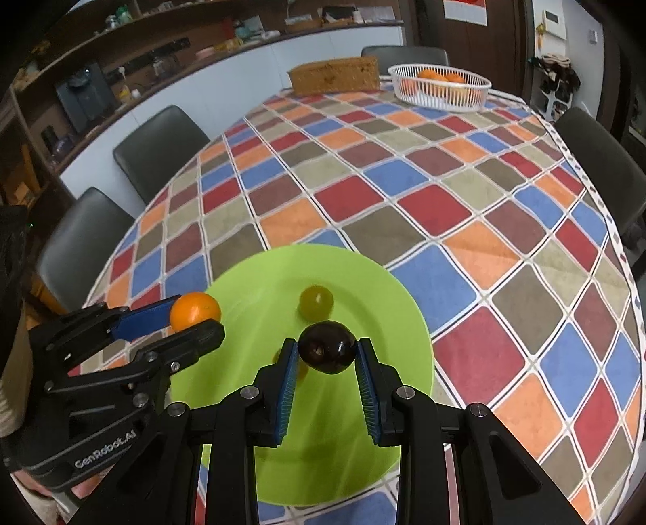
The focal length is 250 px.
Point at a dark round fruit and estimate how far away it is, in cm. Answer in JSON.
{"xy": [326, 345], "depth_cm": 11.1}
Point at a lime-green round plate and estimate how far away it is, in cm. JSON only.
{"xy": [326, 458], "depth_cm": 13.7}
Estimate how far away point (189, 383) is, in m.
0.179
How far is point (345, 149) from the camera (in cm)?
35.4
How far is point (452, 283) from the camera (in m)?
0.201
